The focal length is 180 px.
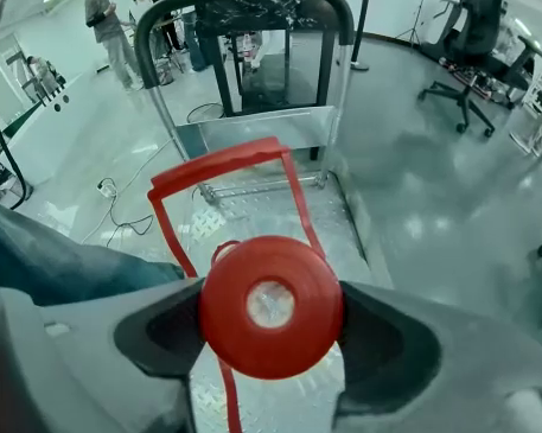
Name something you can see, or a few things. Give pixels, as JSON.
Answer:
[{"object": "red cap", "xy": [272, 306]}, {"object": "water jug", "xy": [247, 242]}]

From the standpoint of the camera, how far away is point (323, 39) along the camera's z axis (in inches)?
18.63

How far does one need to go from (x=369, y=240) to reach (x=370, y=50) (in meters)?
2.501

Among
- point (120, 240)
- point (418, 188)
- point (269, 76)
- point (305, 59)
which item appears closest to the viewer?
point (418, 188)

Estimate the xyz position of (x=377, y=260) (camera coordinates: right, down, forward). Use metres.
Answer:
(0.329, 0.143, 0.509)

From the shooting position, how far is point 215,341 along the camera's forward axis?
0.237 ft

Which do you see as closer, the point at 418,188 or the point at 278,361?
the point at 278,361

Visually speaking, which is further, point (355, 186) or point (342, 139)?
point (342, 139)

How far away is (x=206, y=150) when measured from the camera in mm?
512

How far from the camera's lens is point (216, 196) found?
0.730m

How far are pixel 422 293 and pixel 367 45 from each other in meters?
2.960

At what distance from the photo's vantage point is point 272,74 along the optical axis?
3.124 ft

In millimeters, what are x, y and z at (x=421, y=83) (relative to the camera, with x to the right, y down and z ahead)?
(1357, -1145, 1045)

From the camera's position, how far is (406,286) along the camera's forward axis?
428mm

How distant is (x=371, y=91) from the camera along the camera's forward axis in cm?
93.1

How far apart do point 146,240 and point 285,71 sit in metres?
1.319

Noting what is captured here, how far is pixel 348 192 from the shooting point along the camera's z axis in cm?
66.2

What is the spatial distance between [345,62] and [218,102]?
58.76 inches
